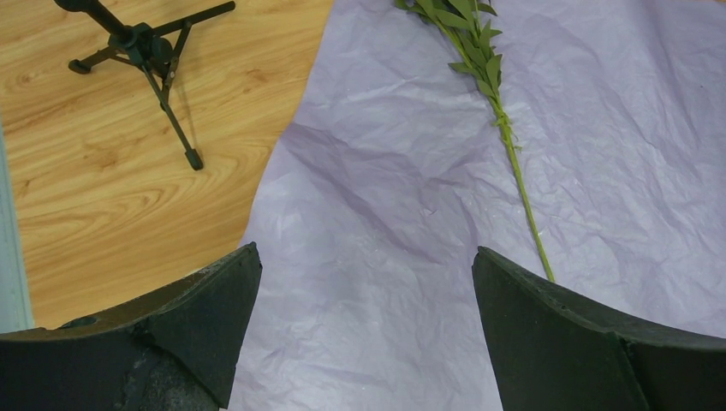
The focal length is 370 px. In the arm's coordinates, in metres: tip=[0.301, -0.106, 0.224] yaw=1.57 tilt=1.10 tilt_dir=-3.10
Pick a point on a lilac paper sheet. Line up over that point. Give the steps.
Lilac paper sheet: pixel (386, 193)
Where the gripper would land: (382, 270)
Error right in the image ≈ 0.003 m
Error up in the image ≈ 0.072 m
Image right, in the arm's axes = (cos(yaw), sin(yaw)) = (cos(1.57), sin(1.57)) = (0.001, 1.000)
Image up, in the arm's axes = (-sin(yaw), cos(yaw)) = (-1.000, 0.001)
Move = error right × image right + error up × image up = 0.003 × (0.001, 1.000) + 0.072 × (-1.000, 0.001) = (-0.072, 0.003) m
Goal = tip + move = (0.301, -0.106) + (-0.072, 0.003) = (0.229, -0.103) m
Distance to move = √((-0.072)² + 0.003²) = 0.072 m
Already lined up (within 0.02 m)? 0.072 ≥ 0.02, so no
